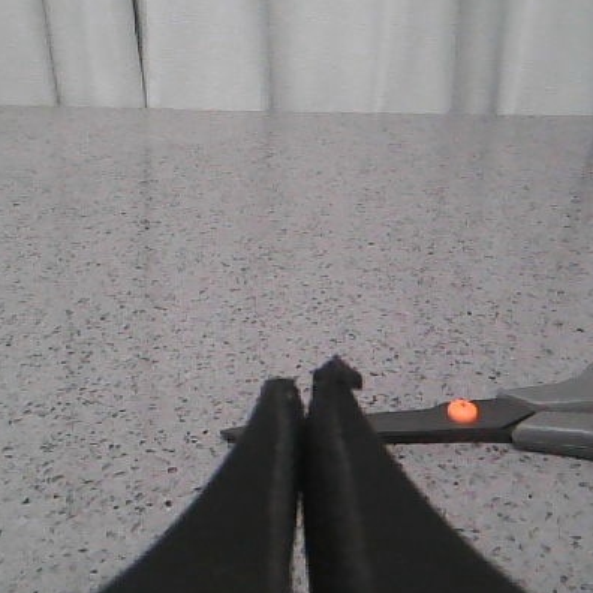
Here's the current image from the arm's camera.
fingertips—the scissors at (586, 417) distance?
around 0.166 m
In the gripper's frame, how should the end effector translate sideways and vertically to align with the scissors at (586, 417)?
right by 0.096 m and down by 0.077 m
